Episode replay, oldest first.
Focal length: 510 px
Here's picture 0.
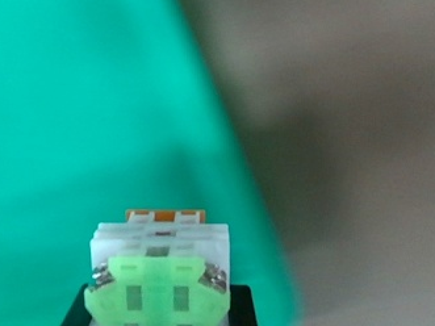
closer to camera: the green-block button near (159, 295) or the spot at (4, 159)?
the green-block button near (159, 295)
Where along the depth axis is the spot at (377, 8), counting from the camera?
201 millimetres
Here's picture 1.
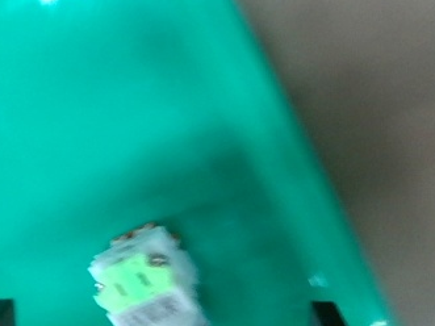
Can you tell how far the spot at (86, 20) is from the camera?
205 millimetres
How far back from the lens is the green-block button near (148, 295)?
221 millimetres
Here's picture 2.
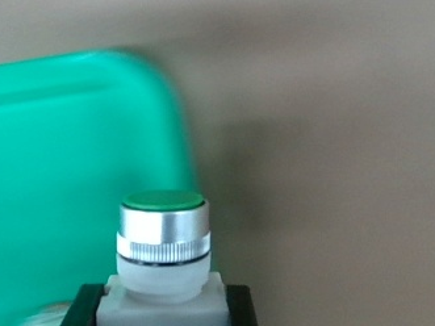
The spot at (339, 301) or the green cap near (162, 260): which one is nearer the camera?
the green cap near (162, 260)
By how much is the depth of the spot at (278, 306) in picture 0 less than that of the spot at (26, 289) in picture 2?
66 millimetres
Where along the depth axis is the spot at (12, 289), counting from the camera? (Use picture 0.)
282 millimetres
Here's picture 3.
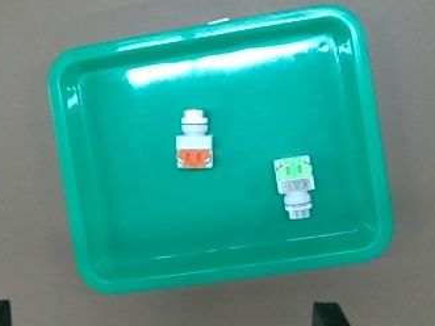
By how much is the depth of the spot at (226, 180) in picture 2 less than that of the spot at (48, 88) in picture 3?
248 millimetres
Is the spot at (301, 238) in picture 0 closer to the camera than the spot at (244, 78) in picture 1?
no
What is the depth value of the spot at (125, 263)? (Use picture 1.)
219 millimetres
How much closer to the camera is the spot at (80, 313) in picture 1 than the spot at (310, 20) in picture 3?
248 millimetres
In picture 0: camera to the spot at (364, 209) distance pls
243 millimetres
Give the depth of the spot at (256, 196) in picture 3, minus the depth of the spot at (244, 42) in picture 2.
304 millimetres
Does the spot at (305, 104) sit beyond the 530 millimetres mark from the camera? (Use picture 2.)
no
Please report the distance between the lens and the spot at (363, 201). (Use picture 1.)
236 millimetres
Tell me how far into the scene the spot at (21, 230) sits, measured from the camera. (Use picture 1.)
244 millimetres
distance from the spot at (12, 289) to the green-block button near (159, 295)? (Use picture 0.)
185 millimetres
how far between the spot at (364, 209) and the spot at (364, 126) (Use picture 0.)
42 millimetres
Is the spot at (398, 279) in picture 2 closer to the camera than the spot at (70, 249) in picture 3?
yes
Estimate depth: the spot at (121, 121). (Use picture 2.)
265 millimetres
